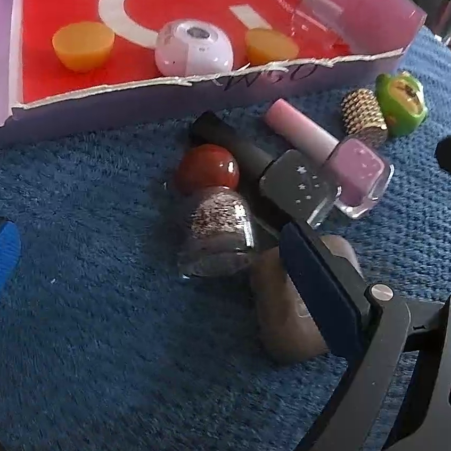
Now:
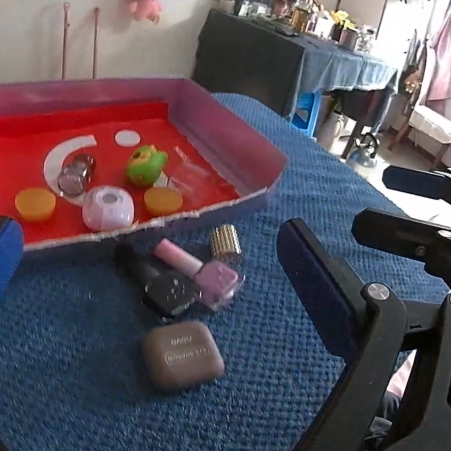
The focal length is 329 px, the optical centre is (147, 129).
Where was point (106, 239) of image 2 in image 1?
[200, 84]
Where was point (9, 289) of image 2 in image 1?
[32, 174]
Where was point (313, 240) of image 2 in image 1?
on the gripper
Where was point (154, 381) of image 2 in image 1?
[269, 346]
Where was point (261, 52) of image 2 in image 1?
out of view
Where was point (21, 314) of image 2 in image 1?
[47, 217]
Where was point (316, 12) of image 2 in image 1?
out of view
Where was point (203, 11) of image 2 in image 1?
out of view
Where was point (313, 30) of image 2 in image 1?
out of view
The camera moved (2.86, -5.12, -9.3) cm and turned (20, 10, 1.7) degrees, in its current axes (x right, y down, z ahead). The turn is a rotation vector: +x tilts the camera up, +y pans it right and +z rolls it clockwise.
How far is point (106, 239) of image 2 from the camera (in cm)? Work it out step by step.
In image 1: (200, 84)
Lens distortion: too large to triangulate
Estimated depth ≈ 23.7 cm
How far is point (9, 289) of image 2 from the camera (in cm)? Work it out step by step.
In image 1: (32, 174)
Lens distortion: too large to triangulate
Estimated depth ≈ 21.2 cm
